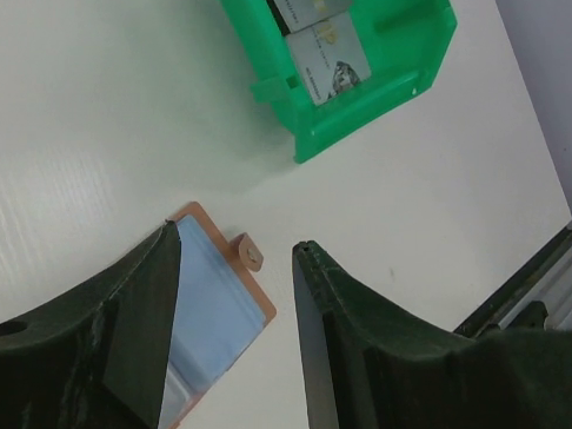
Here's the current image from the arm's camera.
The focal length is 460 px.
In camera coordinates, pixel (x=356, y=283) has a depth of 10.5 cm.
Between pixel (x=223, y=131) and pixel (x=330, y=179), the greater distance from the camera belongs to pixel (x=330, y=179).
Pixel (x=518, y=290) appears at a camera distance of 56.1 cm.
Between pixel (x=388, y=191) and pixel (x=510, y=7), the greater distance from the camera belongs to pixel (x=510, y=7).
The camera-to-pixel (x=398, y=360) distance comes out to 4.5 cm.
